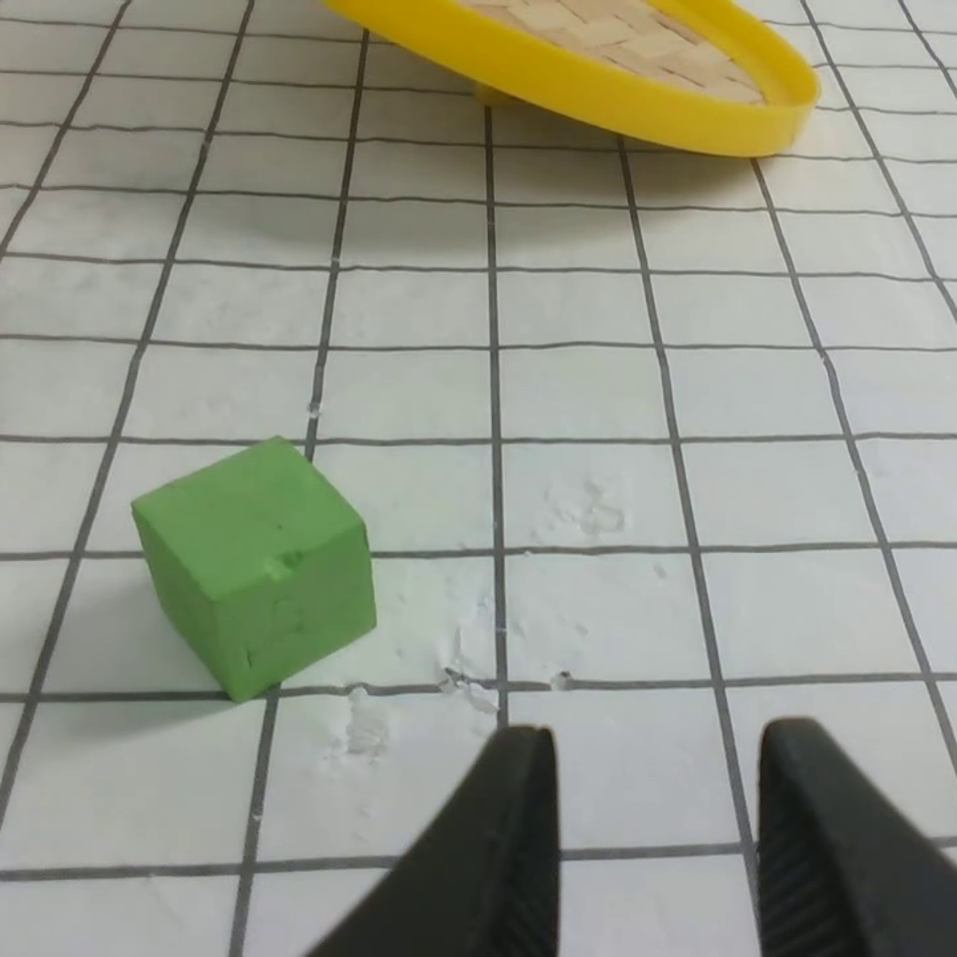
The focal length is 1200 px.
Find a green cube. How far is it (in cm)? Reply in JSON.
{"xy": [254, 540], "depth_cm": 23.6}
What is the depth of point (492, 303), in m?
0.36
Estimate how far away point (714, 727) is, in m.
0.26
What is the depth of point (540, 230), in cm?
39.1
